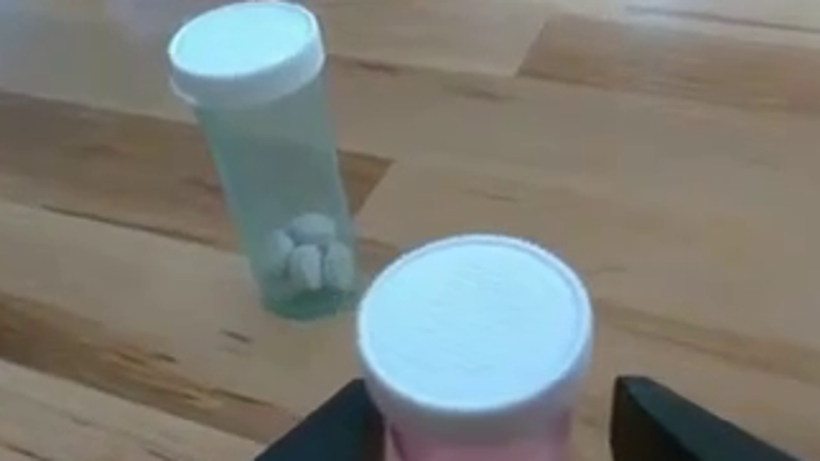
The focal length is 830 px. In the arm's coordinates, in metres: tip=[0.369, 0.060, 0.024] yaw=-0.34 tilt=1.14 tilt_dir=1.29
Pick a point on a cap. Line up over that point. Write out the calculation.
Cap: pixel (477, 329)
Going straight down, the gripper lands at: (514, 407)
Error right in the image ≈ -0.003 m
Error up in the image ≈ -0.005 m, after correcting for the viewing angle (in raw pixels, the point is above the landing spot)
Image right, in the arm's axes = (cos(yaw), sin(yaw)) = (cos(-0.34), sin(-0.34)) = (0.943, -0.333)
Image up, in the arm's axes = (-sin(yaw), cos(yaw)) = (0.333, 0.943)
Move = error right × image right + error up × image up = -0.003 × (0.943, -0.333) + (-0.005) × (0.333, 0.943) = (-0.004, -0.004) m
New position = tip + move = (0.369, 0.060) + (-0.004, -0.004) = (0.365, 0.056) m
Length of the move = √((-0.004)² + (-0.004)²) = 0.006 m
Already lined up (within 0.02 m)? 0.006 < 0.02, so yes
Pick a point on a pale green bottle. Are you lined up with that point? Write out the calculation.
Pale green bottle: pixel (271, 166)
Going straight down, the gripper lands at: (514, 407)
Error right in the image ≈ -0.041 m
Error up in the image ≈ 0.055 m
Image right, in the arm's axes = (cos(yaw), sin(yaw)) = (cos(-0.34), sin(-0.34)) = (0.943, -0.333)
Image up, in the arm's axes = (-sin(yaw), cos(yaw)) = (0.333, 0.943)
Move = error right × image right + error up × image up = -0.041 × (0.943, -0.333) + 0.055 × (0.333, 0.943) = (-0.020, 0.066) m
New position = tip + move = (0.369, 0.060) + (-0.020, 0.066) = (0.349, 0.126) m
Length of the move = √((-0.020)² + 0.066²) = 0.069 m
Lined up (within 0.02 m)? 0.069 ≥ 0.02, so no
